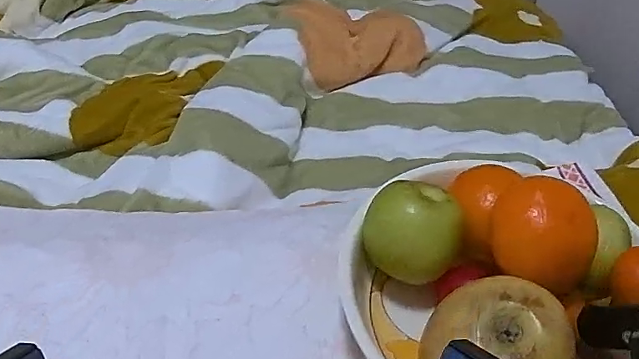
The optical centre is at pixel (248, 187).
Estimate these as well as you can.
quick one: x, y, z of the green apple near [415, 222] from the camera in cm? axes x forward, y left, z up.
[29.3, -8.3, -0.7]

